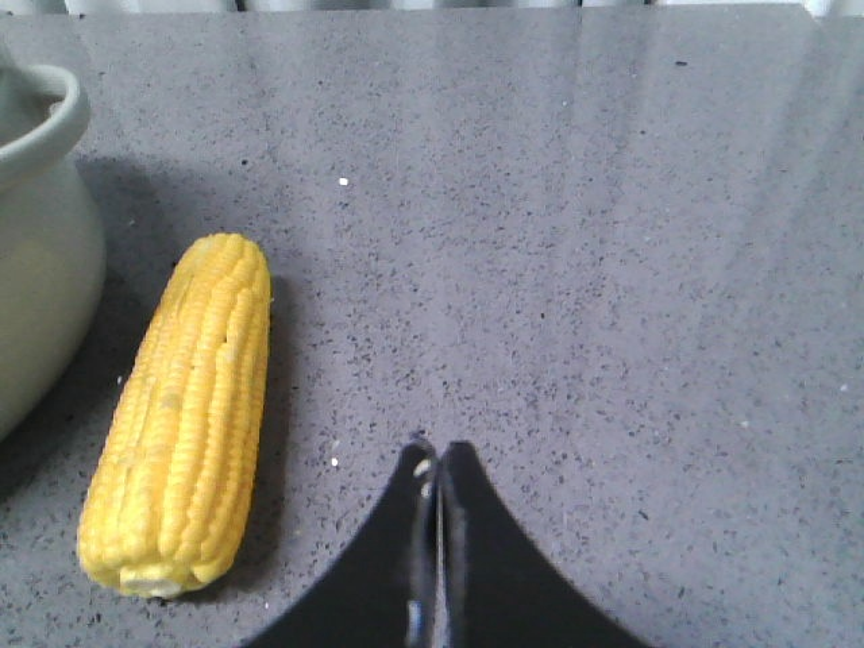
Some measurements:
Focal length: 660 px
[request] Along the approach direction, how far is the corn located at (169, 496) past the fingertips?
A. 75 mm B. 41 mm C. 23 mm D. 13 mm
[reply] A
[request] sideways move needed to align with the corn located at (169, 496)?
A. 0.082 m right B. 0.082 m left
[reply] B
